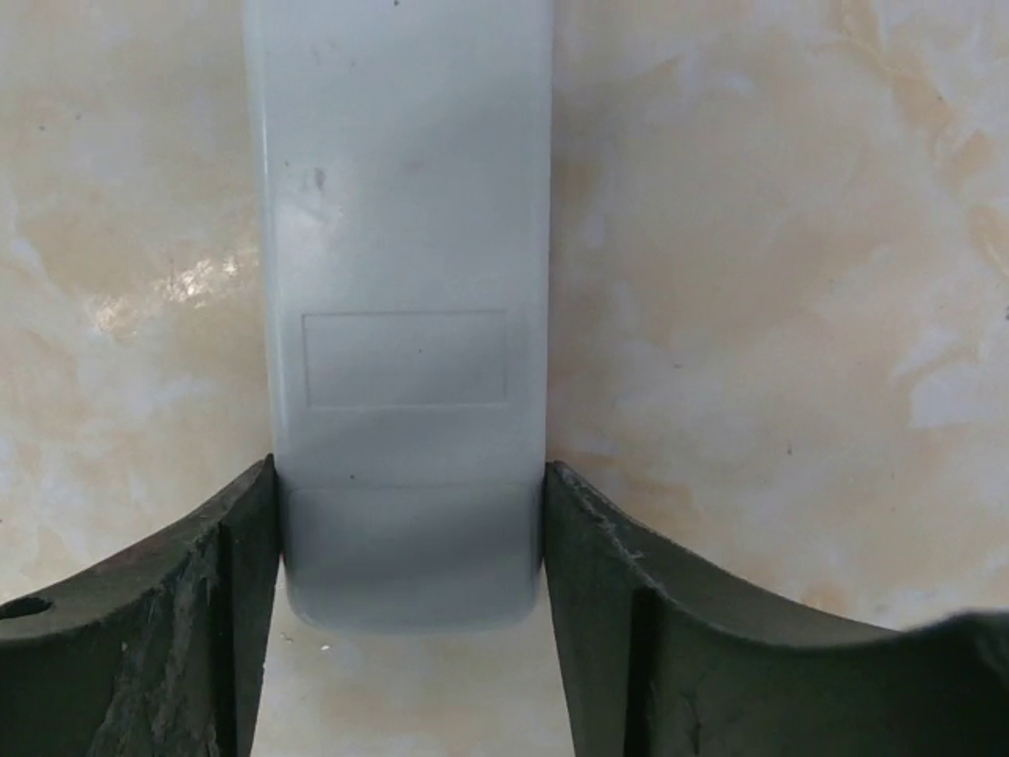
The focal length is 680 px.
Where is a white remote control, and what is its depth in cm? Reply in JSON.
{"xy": [401, 85], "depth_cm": 11.7}
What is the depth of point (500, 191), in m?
0.121
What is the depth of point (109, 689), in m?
0.063
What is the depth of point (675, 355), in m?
0.146
